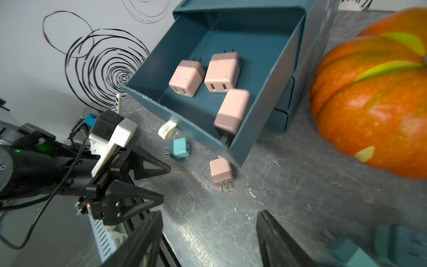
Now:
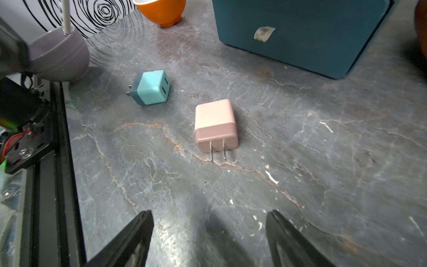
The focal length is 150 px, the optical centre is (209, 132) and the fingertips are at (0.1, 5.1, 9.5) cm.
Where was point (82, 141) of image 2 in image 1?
[145, 187]
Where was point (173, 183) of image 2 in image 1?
[205, 204]
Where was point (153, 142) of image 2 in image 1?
[188, 182]
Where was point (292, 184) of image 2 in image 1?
[262, 196]
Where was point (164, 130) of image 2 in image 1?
[193, 174]
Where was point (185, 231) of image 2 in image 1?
[216, 227]
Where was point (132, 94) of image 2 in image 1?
[171, 156]
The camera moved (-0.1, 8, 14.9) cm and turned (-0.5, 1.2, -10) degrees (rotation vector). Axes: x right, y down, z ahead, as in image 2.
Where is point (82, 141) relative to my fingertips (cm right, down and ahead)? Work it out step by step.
Match in image 1: (145, 187)
Lens distortion: small
Corrected for the turn = (145, 187) rotated by (0.5, -1.2, 10) degrees = (133, 174)
Disparity in x = 133 - 82 = 51 px
Pixels from centre = 133 - 209 = -76 px
Depth = (focal length * move right - pixels from centre * move ahead) / disparity = (150 * (-0.1) - (-76) * 14.9) / 51 = (-15 - (-1132.4)) / 51 = 1117.4 / 51 = 21.9 cm
Right of the camera = (x - centre x) * depth / focal length = (82 - 209) * 21.9 / 150 = -18.5 cm
Down from the camera = (y - centre y) * depth / focal length = (141 - 132) * 21.9 / 150 = 1.3 cm
Offset = (right, down, depth) - fingertips = (-18.5, 1.3, 21.9) - (0.1, 5.1, 9.5) = (-18.6, -3.8, 12.4) cm
Would closing now pinch that exact spot? no
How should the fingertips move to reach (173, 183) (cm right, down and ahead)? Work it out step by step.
Match in image 1: (205, 204)
Lens distortion: small
Corrected for the turn = (205, 204) rotated by (0.5, -1.2, 10) degrees = (190, 200)
Disparity in x = 190 - 173 = 17 px
Pixels from centre = 190 - 209 = -19 px
Depth = (focal length * move right - pixels from centre * move ahead) / disparity = (150 * (-0.1) - (-19) * 14.9) / 17 = (-15 - (-283.1)) / 17 = 268.1 / 17 = 15.8 cm
Right of the camera ~ -3.8 cm
Down from the camera ~ 5.0 cm
Offset = (right, down, depth) - fingertips = (-3.8, 5.0, 15.8) - (0.1, 5.1, 9.5) = (-3.9, -0.1, 6.3) cm
Would closing now pinch that exact spot? no
